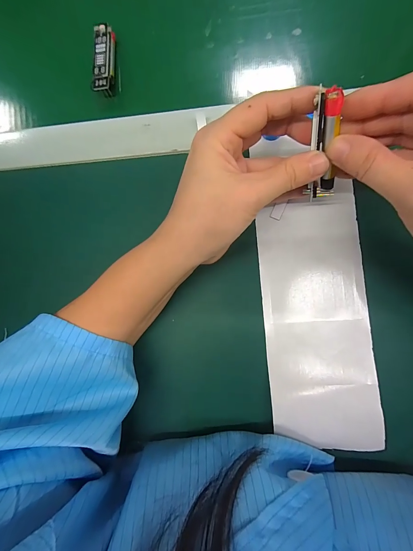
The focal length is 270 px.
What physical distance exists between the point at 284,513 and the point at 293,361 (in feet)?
0.317

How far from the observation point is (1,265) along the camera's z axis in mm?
338

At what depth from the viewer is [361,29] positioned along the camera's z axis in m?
0.656

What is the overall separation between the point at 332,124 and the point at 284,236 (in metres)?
0.090

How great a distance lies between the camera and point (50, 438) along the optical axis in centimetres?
15.5

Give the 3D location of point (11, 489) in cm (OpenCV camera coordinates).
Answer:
(-9.9, 10.9, 13.8)

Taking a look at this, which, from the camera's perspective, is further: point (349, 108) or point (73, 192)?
point (73, 192)

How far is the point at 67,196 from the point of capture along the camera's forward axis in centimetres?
43.3

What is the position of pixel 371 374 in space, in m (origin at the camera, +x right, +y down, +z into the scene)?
(0.126, 0.076, 0.207)

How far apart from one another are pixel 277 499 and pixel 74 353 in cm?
14.7

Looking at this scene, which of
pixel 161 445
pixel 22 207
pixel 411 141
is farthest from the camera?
pixel 22 207

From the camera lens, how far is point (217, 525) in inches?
5.40

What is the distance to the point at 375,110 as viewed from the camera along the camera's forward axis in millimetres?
145

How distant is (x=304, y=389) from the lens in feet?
0.694

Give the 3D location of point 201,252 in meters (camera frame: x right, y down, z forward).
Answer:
(-0.003, -0.015, 0.172)

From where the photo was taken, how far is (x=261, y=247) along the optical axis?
226 millimetres

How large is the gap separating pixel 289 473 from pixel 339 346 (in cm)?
9.7

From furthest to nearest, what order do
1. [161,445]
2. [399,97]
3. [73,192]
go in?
1. [73,192]
2. [161,445]
3. [399,97]

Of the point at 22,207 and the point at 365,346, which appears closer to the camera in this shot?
the point at 365,346

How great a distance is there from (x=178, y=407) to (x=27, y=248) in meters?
0.306

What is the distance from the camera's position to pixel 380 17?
2.035 feet

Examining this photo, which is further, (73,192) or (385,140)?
(73,192)

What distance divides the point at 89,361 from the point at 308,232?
19.0 centimetres
